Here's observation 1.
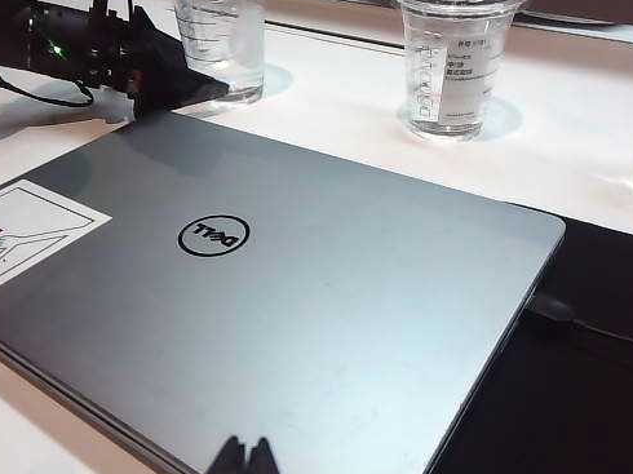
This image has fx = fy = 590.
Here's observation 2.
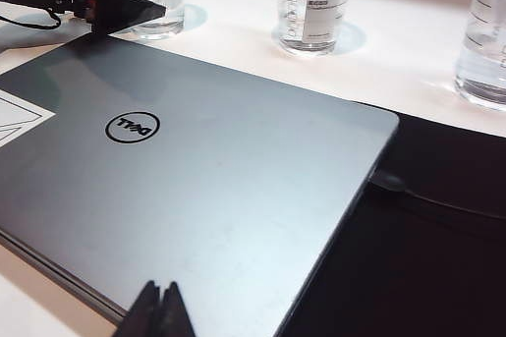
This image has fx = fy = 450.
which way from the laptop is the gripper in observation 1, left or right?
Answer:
Right.
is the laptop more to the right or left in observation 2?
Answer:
Left.
